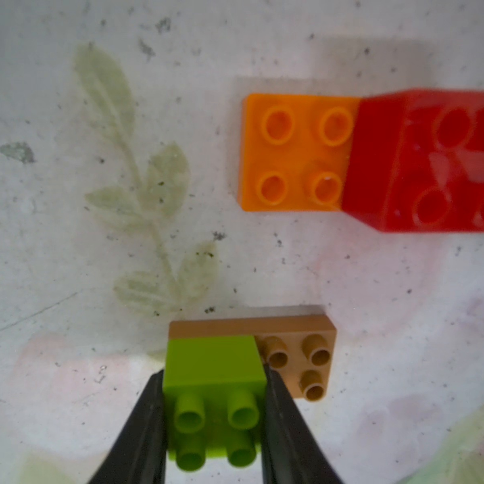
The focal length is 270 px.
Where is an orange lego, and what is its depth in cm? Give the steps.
Location: (297, 130)
Endpoints: (242, 150), (348, 157)
Apparent size = sqrt((348 - 242)**2 + (157 - 150)**2) = 106 px
Physical size ~ 3.2 cm
Depth = focal length * physical size / apparent size = 270 * 3.2 / 106 = 8.2 cm
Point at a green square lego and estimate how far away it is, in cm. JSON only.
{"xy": [213, 387], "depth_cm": 8.1}
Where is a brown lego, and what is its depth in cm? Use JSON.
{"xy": [294, 340], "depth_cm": 10.3}
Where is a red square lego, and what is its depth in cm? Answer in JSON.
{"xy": [439, 145], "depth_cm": 5.9}
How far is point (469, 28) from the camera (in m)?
0.082
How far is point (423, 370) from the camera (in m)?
0.125
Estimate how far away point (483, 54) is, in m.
0.084
